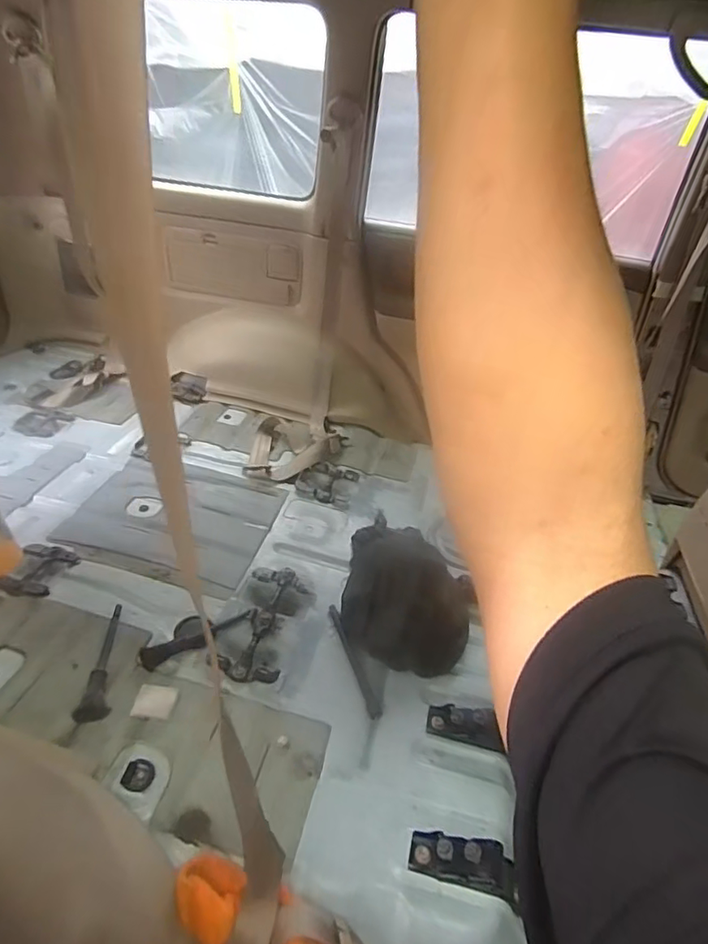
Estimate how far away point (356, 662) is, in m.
0.977
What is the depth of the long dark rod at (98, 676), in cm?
90.6
